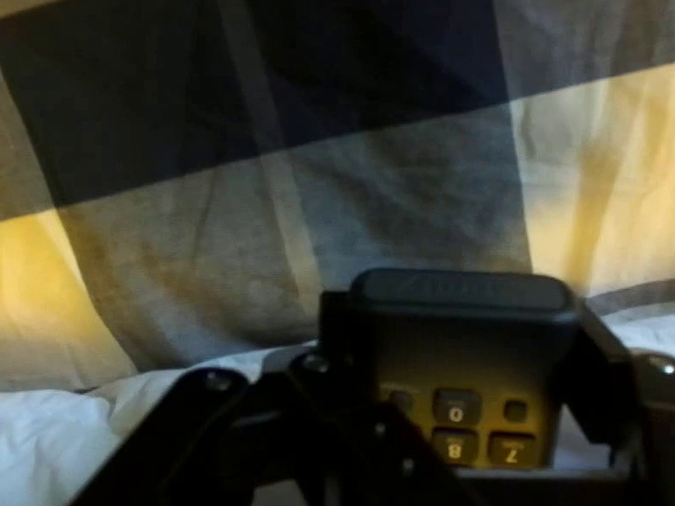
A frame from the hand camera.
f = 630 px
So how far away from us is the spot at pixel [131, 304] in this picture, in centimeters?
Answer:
22.5
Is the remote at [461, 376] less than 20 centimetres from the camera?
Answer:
yes
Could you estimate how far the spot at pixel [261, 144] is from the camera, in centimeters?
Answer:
20.8
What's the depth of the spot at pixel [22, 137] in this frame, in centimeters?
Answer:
21.0
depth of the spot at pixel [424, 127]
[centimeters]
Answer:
20.5
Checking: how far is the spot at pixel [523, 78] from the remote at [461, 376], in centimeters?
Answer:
10.2
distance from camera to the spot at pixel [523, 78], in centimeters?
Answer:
19.9
